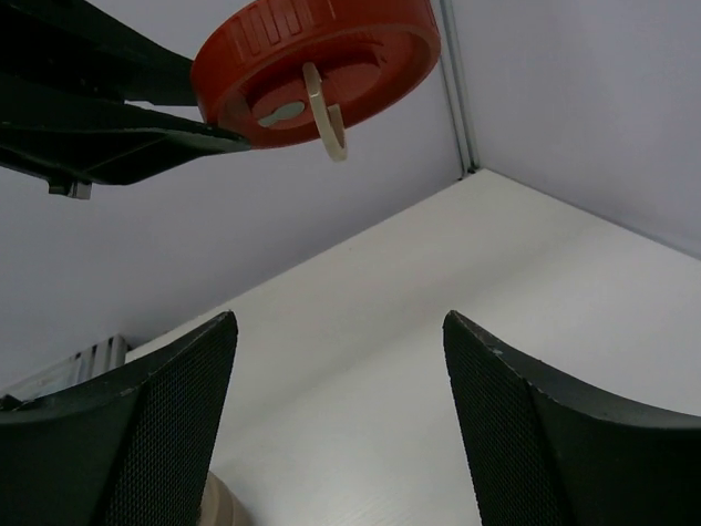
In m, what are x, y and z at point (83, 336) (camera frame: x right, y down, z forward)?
(-0.463, 0.127, 0.742)

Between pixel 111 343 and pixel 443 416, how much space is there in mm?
587

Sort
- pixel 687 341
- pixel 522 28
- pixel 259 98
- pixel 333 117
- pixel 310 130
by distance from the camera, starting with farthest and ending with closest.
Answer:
1. pixel 522 28
2. pixel 687 341
3. pixel 310 130
4. pixel 333 117
5. pixel 259 98

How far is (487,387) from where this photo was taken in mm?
106

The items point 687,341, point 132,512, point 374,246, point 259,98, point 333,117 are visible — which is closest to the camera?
point 132,512

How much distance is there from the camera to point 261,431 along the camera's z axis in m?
0.487

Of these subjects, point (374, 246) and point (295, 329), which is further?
point (374, 246)

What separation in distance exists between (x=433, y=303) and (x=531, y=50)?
0.374 metres

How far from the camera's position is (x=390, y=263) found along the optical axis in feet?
2.185

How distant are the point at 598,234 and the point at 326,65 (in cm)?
51.1

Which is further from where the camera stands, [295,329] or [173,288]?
[173,288]

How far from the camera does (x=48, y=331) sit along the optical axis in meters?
0.716

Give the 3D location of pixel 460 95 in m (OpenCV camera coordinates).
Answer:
(0.199, -0.303, 0.786)

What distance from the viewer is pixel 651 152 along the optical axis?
0.496 metres

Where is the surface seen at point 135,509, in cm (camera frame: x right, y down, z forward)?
(-4.0, 4.5, 7.8)

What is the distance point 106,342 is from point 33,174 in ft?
2.054

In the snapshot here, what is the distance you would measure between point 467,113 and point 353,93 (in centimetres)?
63.9

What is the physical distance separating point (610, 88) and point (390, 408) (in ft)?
1.469

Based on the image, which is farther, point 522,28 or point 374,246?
point 374,246

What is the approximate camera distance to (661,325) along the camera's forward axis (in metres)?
0.435

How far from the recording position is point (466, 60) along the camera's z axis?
2.412 ft

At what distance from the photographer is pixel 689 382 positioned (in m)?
0.381

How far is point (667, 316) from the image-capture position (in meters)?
0.441
